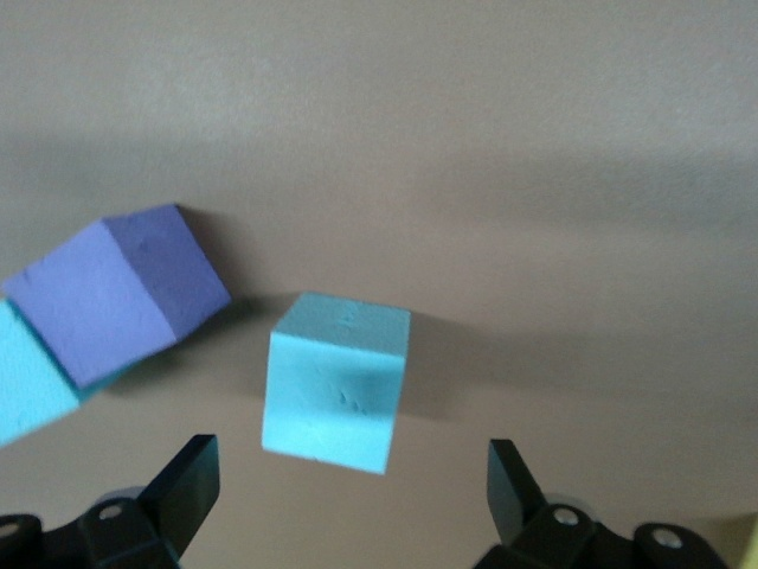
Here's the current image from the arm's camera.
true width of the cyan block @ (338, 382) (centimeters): 6
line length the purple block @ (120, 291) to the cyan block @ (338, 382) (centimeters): 10
